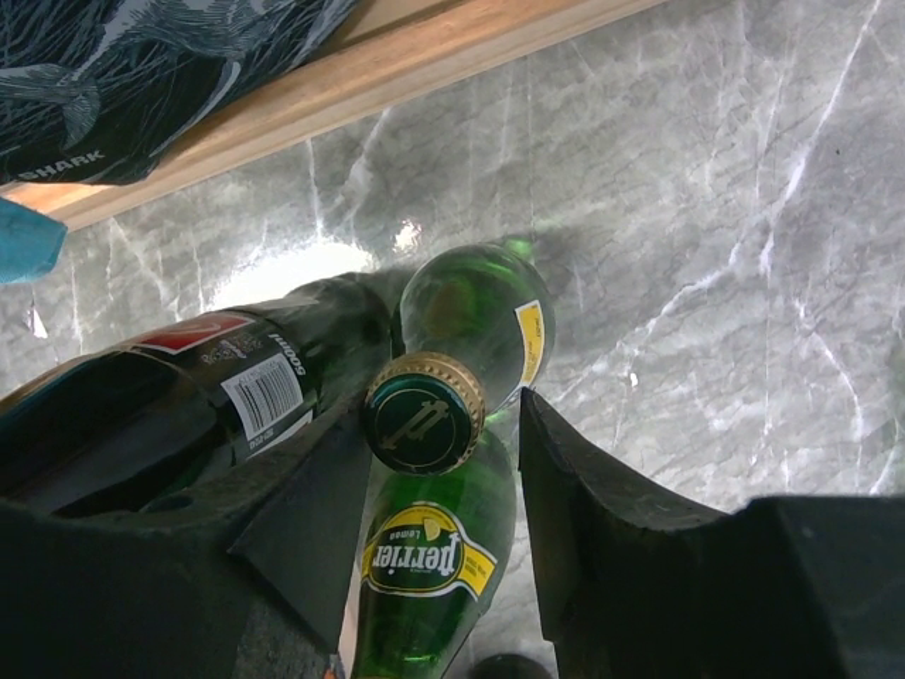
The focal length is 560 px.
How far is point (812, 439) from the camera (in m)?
0.297
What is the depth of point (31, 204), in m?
0.276
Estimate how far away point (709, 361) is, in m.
0.296
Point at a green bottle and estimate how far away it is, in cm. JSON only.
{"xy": [439, 545], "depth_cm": 21.0}
